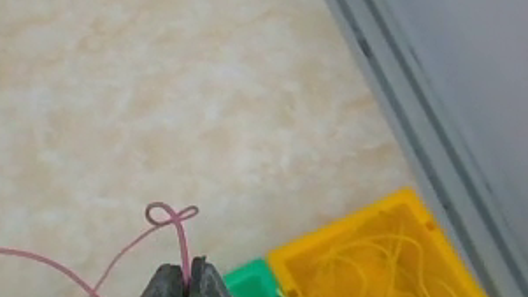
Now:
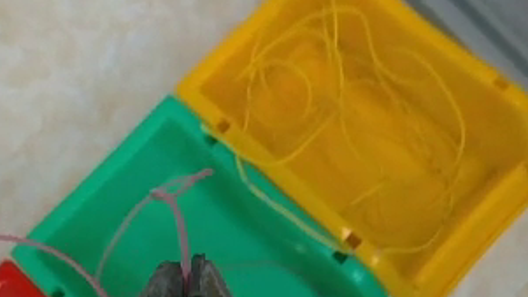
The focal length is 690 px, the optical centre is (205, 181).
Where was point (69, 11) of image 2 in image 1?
[202, 162]
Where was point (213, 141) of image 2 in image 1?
out of view
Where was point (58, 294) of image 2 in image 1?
out of view
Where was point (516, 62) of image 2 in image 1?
out of view
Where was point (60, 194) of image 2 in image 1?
out of view
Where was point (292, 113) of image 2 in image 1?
out of view
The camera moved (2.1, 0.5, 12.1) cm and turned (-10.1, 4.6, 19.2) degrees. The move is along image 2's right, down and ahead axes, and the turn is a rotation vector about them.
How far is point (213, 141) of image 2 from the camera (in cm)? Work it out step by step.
Match in image 1: out of view, so can't triangulate
Depth ≈ 36.1 cm
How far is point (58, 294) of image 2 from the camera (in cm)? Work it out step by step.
Match in image 1: out of view, so can't triangulate
Depth ≈ 35.3 cm
